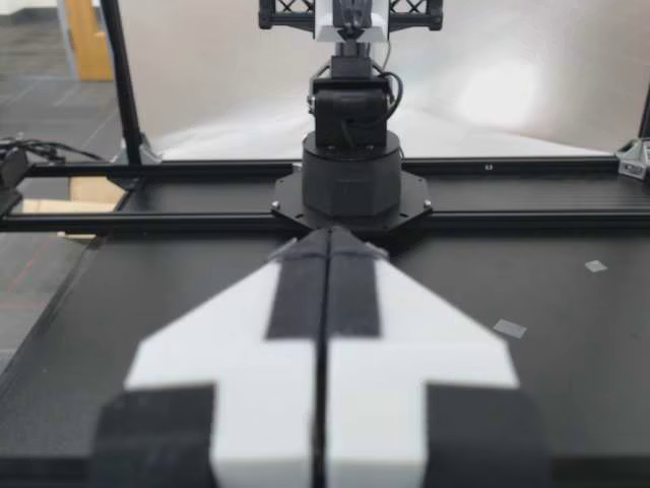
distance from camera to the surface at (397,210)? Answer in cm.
82.7 cm
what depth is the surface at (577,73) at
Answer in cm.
101.0 cm
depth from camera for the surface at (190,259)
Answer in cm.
77.1 cm
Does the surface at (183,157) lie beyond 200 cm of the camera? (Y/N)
N
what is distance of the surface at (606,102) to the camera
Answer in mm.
1025 mm
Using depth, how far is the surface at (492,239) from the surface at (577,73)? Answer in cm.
38.6 cm
